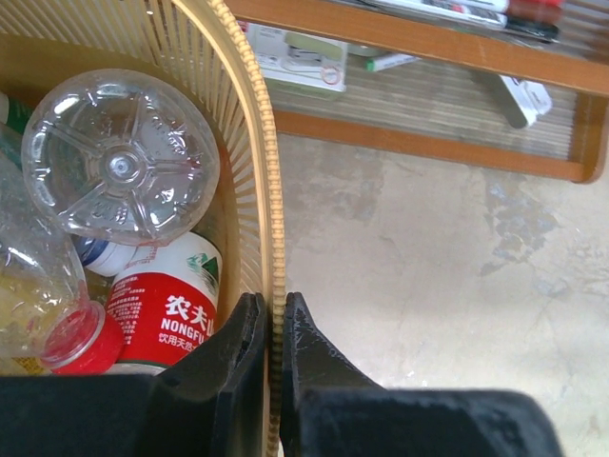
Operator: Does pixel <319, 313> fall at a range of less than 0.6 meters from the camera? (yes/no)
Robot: Yes
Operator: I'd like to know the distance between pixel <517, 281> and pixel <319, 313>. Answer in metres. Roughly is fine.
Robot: 0.24 meters
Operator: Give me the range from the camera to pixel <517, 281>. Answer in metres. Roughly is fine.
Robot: 0.48 meters
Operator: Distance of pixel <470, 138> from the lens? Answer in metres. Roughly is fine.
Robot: 0.46 meters
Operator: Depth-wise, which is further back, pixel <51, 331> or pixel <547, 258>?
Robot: Pixel <547, 258>
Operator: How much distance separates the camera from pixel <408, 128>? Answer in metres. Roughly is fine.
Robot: 0.44 meters
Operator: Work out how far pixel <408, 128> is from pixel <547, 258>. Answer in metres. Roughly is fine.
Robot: 0.23 meters
